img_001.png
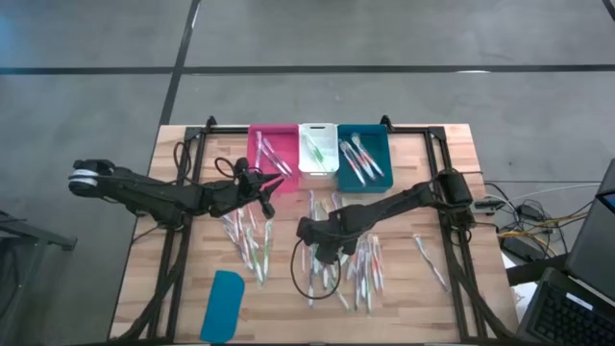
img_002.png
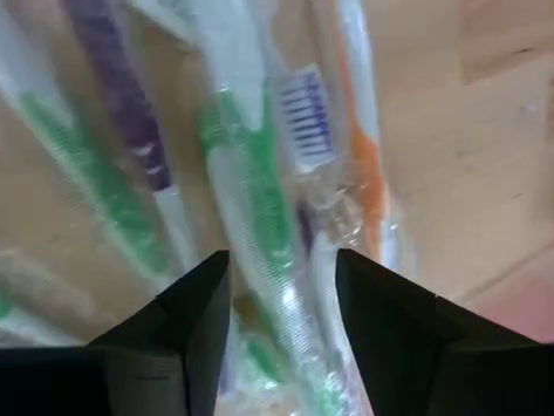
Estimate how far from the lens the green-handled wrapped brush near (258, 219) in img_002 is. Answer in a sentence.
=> It's 4.9 inches away.
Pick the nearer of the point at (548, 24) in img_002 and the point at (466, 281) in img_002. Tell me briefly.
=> Looks like the point at (548, 24) in img_002.
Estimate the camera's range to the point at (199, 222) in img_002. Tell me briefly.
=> Close to 4.8 inches.
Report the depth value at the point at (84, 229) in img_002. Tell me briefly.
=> About 4.2 inches from the camera.
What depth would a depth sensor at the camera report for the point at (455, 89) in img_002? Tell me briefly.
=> Roughly 5.9 inches.
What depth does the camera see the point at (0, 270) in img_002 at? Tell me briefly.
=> Maybe 4.0 inches.
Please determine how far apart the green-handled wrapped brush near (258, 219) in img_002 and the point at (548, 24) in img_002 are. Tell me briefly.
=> Looks like 5.7 inches.
